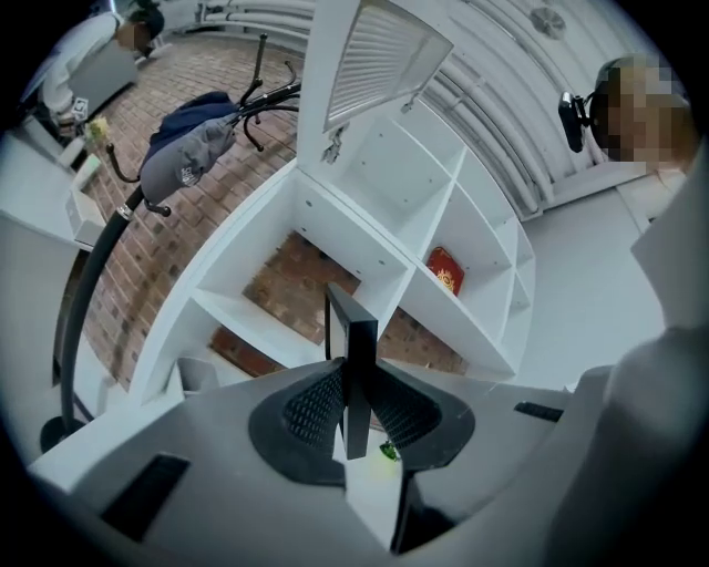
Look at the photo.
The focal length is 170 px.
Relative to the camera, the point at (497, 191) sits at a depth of 22.7 inches.
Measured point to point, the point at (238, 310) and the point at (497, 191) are 40.2 inches apart.
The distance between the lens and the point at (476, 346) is 18.9 inches.
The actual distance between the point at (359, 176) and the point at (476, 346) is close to 29.4 inches.
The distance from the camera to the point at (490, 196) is 24.3 inches.
